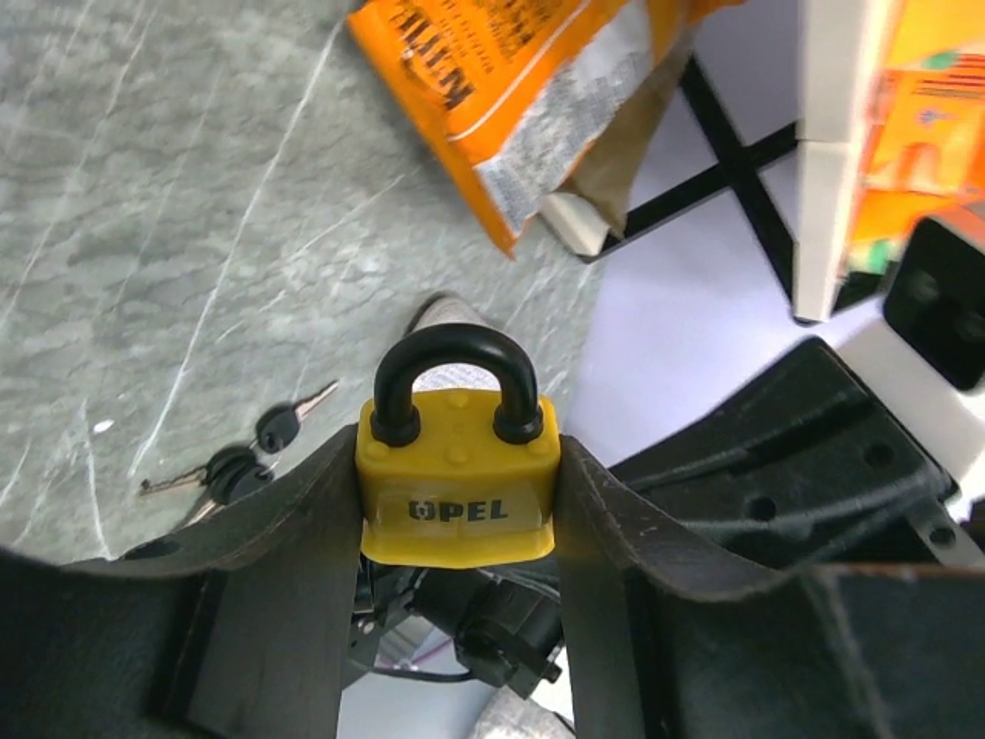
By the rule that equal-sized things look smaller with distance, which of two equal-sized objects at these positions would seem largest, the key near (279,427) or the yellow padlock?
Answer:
The yellow padlock
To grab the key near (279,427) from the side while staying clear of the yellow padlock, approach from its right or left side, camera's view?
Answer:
Left
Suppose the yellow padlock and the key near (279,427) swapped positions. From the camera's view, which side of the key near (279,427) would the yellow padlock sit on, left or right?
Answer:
Left
